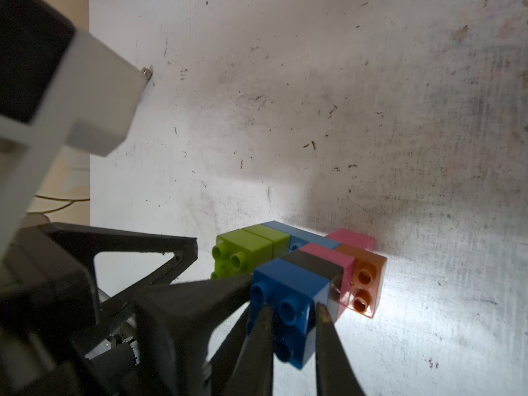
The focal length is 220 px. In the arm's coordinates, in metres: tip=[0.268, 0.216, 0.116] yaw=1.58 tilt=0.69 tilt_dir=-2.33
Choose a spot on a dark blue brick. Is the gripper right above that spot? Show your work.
Dark blue brick: pixel (292, 284)
Where the gripper would land: (296, 319)
Gap right in the image ≈ -0.002 m
Gap up in the image ≈ 0.014 m
Image right, in the arm's axes = (cos(yaw), sin(yaw)) = (cos(1.58), sin(1.58)) = (-0.009, 1.000)
Image up, in the arm's axes = (-sin(yaw), cos(yaw)) = (-1.000, -0.009)
Move = gap right × image right + gap up × image up = -0.002 × (-0.009, 1.000) + 0.014 × (-1.000, -0.009) = (-0.014, -0.002) m
Target = tip + move = (0.268, 0.216) + (-0.014, -0.002) = (0.254, 0.214) m
Distance to move = √((-0.014)² + (-0.002)²) = 0.014 m
Lined up (within 0.02 m)? 0.014 < 0.02, so yes
